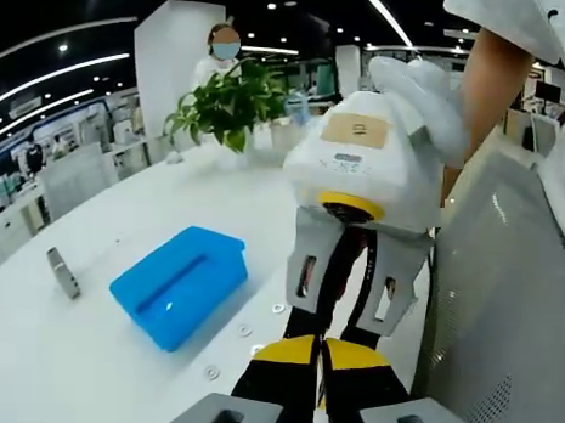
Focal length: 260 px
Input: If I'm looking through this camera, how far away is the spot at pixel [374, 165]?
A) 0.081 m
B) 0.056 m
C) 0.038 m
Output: A
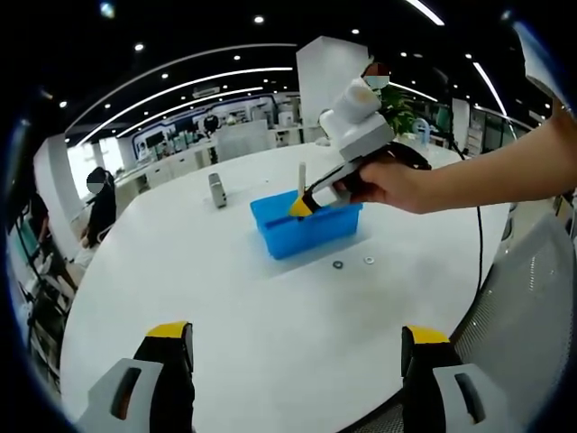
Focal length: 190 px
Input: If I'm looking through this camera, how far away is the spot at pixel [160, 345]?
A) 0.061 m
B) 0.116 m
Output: A
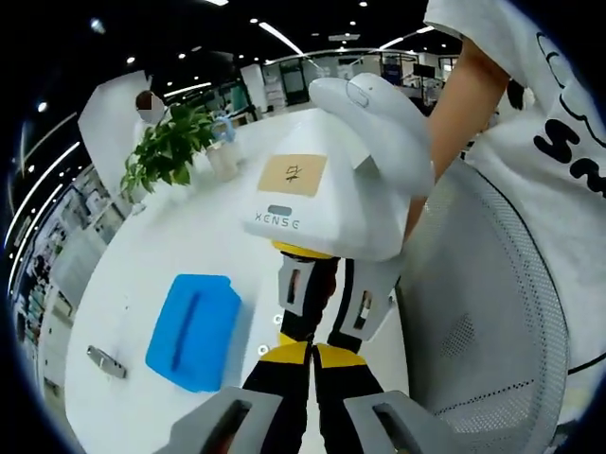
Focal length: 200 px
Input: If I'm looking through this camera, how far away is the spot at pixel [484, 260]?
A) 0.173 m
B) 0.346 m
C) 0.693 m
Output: A
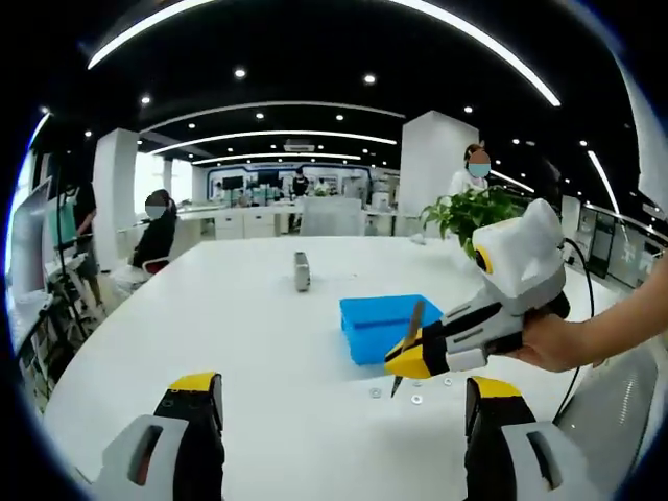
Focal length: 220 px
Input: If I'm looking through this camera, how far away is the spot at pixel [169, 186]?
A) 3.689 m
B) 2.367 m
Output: A
